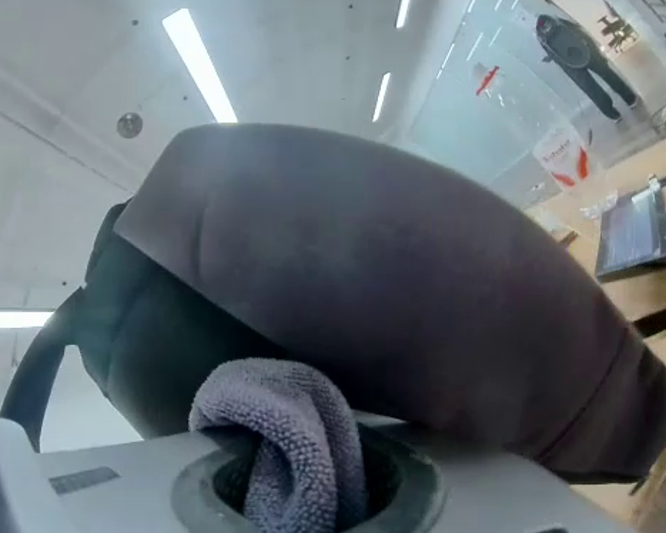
**Question:** State how much farther from the camera the spot at pixel x=355, y=117 is than the spot at pixel x=139, y=167. Give it in feet. A rough figure will do. Number only.
**Answer:** 10

**Question:** Can you tell me which is farther away, the spot at pixel x=414, y=151 or the spot at pixel x=489, y=173?
**Answer:** spot at pixel x=414, y=151

**Question:** How far from the camera would you say the spot at pixel x=421, y=111 is, in feet? A rough figure will do. Number only.
**Answer:** 15

**Question:** Range to the spot at pixel x=380, y=131, in feet? A rough figure will do. Number only.
**Answer:** 17

**Question:** What depth would a depth sensor at the camera report for the spot at pixel x=407, y=144, in feet? A rough figure will do. Number only.
**Answer:** 18

**Question:** How far does the spot at pixel x=407, y=144 sit from the spot at pixel x=380, y=131, in feet? A rough figure will do. Number only.
**Answer:** 3

